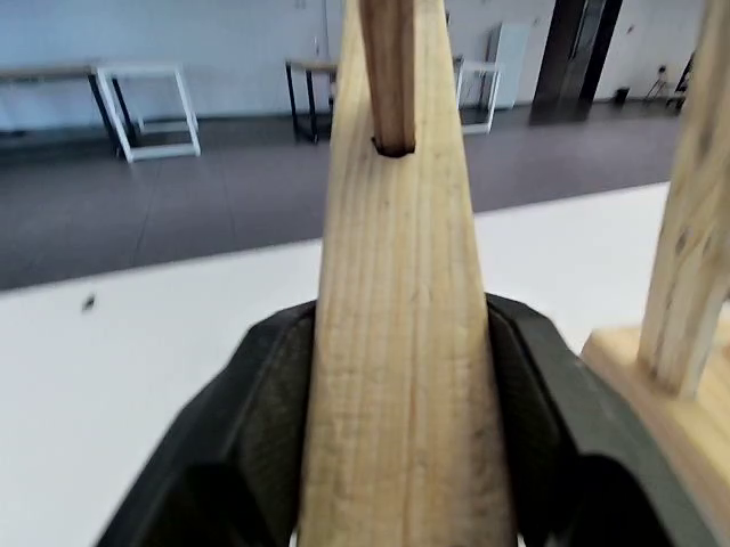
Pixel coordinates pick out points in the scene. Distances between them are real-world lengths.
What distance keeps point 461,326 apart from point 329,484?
43 mm

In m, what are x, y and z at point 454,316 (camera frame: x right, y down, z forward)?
(0.018, 0.006, 0.079)

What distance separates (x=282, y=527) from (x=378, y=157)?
89mm

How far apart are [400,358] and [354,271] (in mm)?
25

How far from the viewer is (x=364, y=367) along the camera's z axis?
0.249 ft

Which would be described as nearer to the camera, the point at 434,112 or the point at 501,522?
the point at 501,522

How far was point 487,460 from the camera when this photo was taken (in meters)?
0.067

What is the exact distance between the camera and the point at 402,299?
82mm

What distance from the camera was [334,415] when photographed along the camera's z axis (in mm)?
72

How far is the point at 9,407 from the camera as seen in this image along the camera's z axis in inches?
8.64

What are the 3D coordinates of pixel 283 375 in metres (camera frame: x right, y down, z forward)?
(-0.018, 0.017, 0.067)

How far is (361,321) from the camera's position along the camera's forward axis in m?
0.080

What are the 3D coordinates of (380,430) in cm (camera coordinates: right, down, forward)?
(0.1, 2.9, 7.0)

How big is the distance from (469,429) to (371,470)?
2.1 centimetres

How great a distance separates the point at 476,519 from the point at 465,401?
21 mm

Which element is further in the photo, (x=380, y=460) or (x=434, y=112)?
(x=434, y=112)

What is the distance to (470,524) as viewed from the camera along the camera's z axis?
0.064 m

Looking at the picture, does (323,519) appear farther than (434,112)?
No

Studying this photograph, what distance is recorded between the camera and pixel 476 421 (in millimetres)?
69

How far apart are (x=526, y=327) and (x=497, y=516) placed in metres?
0.036

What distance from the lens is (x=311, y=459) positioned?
7.0 cm
